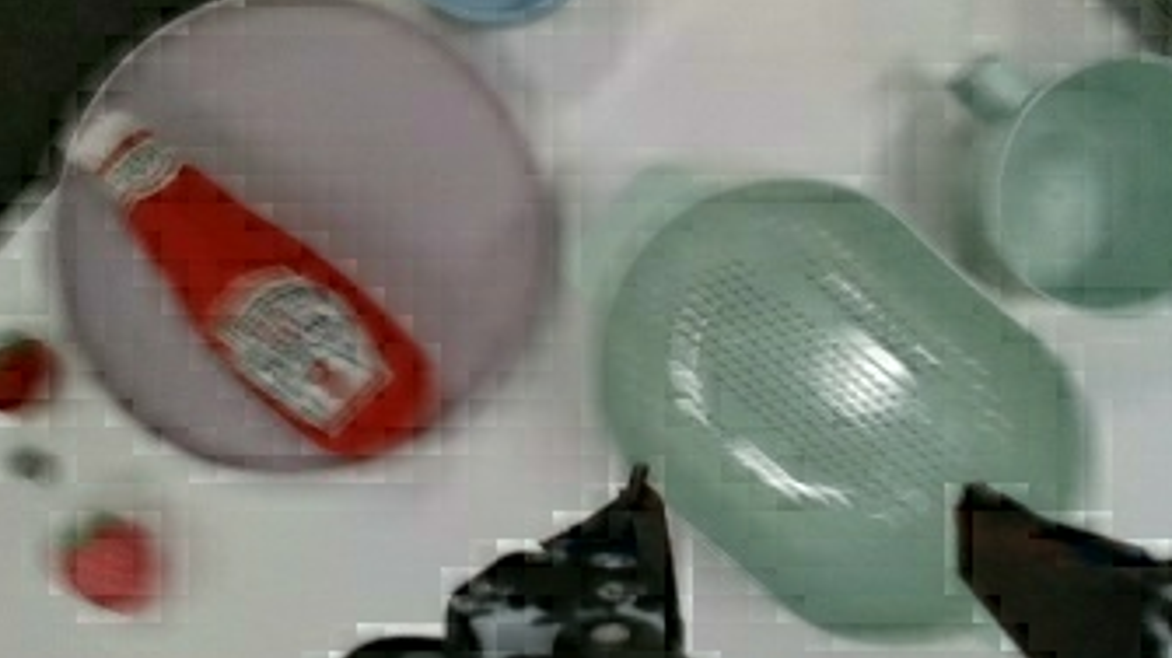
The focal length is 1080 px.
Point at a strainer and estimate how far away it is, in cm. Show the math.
Location: (830, 379)
Opposite edges: (711, 541), (951, 268)
Size in the image = sqrt((951 - 711)^2 + (541 - 268)^2) = 363 px
True size ≈ 17.9 cm
Distance = focal length * true size / size in the image = 1080 * 17.9 / 363 = 53.3 cm
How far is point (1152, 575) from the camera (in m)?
0.13
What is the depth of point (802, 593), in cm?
52.7
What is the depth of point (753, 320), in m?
0.55
